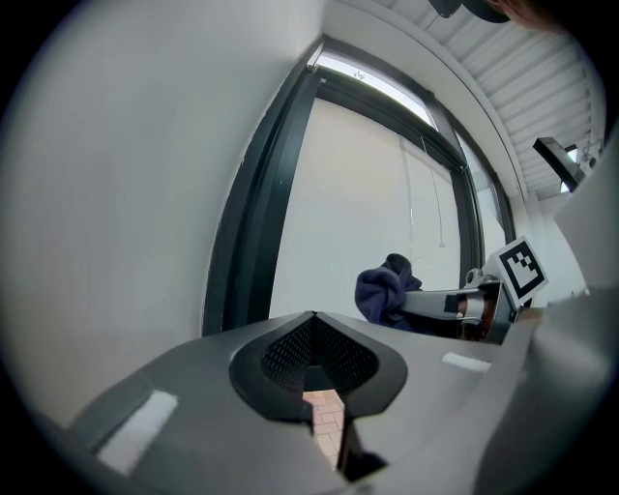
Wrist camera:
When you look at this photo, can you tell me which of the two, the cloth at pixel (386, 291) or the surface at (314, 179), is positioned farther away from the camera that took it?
The surface at (314, 179).
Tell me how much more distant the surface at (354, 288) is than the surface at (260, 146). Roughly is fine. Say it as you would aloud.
One hundred fifteen millimetres.
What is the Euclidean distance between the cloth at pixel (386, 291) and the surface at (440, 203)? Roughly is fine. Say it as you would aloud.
Six hundred thirty-two millimetres.
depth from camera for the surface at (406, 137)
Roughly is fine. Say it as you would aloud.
Four hundred eighty-five millimetres.
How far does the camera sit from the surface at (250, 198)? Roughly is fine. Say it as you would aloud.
Two hundred eighteen millimetres.
